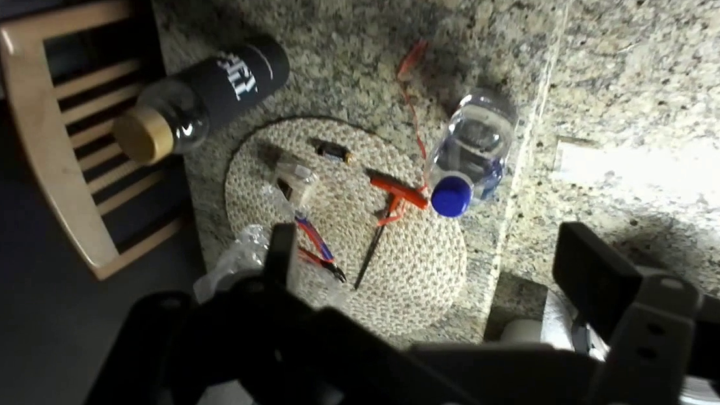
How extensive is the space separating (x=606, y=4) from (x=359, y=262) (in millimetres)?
445

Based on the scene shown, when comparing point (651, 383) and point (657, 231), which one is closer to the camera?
point (651, 383)

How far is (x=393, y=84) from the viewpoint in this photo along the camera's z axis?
21.43 inches

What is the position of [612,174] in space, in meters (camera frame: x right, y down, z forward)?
(0.322, -0.036, 0.625)

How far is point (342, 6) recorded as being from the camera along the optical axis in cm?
51.7

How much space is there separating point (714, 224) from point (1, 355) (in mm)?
1229

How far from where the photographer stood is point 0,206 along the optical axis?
3.629 feet

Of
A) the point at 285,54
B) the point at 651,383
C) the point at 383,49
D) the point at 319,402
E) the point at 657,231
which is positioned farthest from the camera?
the point at 657,231

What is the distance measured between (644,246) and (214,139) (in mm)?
615

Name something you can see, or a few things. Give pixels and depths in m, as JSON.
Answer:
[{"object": "woven mat", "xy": [419, 256], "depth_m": 0.661}]

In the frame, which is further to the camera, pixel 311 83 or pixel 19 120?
pixel 19 120

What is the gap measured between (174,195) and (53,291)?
0.349 metres

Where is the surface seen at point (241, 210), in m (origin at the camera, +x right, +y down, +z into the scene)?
(-0.188, 0.013, 0.747)

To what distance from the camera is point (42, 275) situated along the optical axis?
41.20 inches

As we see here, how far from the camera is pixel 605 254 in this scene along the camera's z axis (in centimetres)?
13.7

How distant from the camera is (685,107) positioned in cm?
55.6

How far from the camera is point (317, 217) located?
0.692 metres

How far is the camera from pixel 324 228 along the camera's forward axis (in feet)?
2.294
